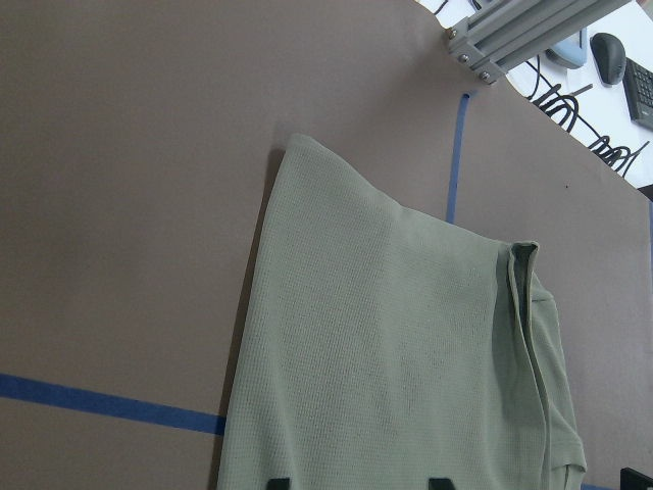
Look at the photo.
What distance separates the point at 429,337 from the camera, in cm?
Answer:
about 38.0 centimetres
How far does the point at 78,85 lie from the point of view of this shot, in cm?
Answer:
about 26.8 centimetres
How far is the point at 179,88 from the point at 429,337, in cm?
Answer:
about 25.9 centimetres
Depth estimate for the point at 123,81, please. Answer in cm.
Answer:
about 28.4 centimetres
